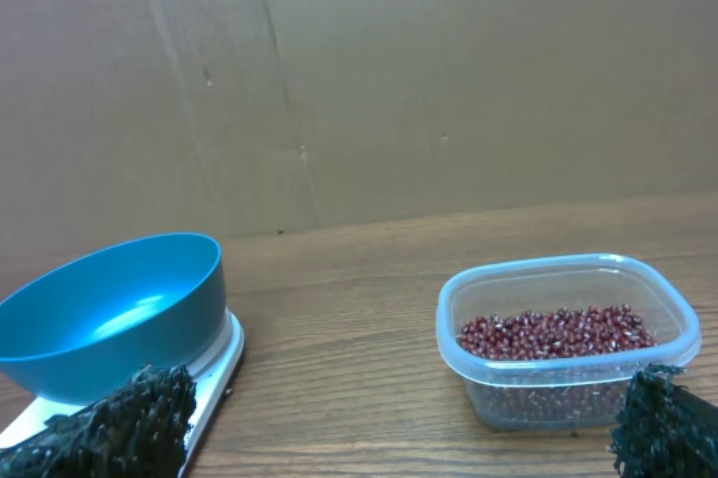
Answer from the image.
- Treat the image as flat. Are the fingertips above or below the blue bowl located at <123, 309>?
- below
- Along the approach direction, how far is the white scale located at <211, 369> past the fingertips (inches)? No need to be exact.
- 8 in
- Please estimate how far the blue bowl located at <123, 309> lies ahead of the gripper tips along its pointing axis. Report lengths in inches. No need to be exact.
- 11 in
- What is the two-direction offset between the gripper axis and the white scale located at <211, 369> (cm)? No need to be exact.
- left 16 cm; down 18 cm
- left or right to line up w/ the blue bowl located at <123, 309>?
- left
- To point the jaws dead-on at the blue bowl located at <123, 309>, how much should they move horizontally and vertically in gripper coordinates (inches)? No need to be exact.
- left 11 in; down 7 in
